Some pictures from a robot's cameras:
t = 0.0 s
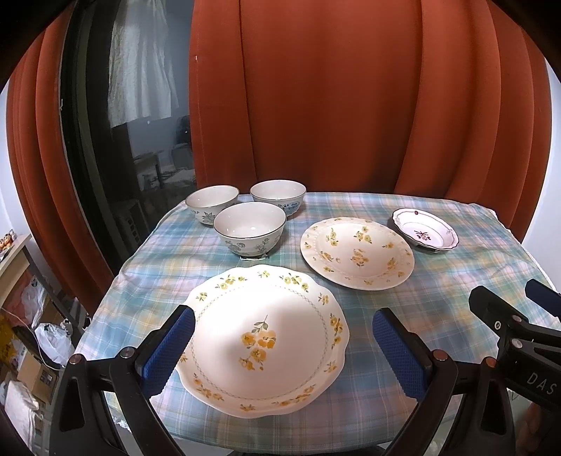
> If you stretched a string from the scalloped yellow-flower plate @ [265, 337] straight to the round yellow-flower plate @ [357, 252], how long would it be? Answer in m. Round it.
0.23 metres.
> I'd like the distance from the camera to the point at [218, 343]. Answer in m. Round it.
0.25 metres.
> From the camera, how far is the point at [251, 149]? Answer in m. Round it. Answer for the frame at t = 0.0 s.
0.52 metres.
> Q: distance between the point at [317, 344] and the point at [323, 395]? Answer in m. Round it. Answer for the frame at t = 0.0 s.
0.07 metres.
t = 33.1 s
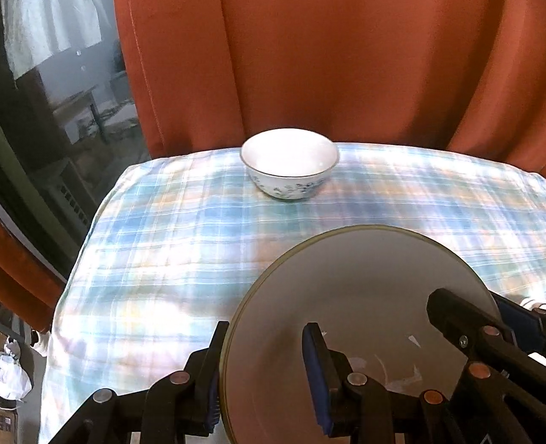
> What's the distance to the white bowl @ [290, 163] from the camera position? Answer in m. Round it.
0.37 metres.
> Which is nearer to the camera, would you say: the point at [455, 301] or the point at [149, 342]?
The point at [455, 301].
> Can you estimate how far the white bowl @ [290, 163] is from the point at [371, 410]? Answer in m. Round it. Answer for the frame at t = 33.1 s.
0.35 metres.
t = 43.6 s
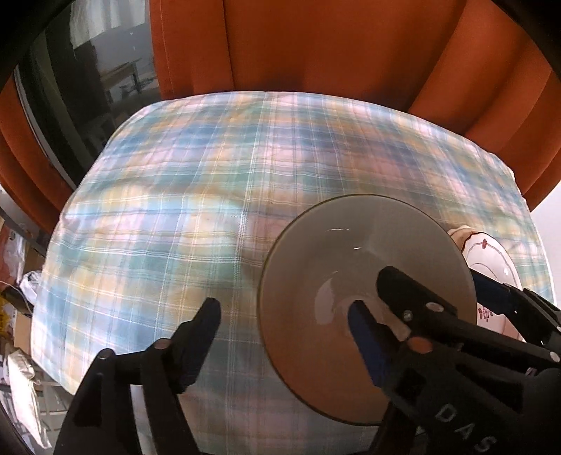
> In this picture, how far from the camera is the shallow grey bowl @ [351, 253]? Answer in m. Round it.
0.14 metres.
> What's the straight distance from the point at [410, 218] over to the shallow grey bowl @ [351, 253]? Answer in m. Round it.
0.05 metres.
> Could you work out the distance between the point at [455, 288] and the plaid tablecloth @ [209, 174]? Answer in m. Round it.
0.28 metres.
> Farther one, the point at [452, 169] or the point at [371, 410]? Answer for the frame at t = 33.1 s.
The point at [452, 169].
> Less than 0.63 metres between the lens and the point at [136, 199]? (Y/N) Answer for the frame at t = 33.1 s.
Y.
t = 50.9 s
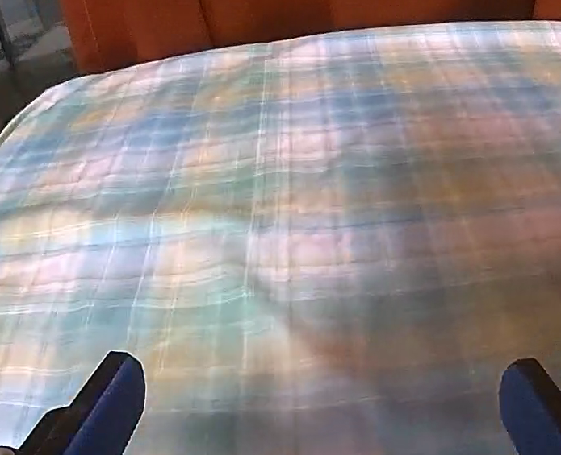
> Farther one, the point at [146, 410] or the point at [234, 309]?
The point at [234, 309].
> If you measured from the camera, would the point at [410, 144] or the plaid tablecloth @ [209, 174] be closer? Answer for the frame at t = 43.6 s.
The plaid tablecloth @ [209, 174].
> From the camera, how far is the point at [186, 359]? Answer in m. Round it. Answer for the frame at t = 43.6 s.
0.07 metres.
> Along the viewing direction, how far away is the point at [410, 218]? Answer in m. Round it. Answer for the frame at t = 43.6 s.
0.12 metres.
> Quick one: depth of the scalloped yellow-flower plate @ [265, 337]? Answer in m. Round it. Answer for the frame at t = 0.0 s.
0.26 metres.
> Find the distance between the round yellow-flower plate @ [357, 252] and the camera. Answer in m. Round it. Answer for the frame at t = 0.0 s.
0.39 metres.
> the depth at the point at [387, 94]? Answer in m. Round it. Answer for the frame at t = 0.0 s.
0.43 metres.
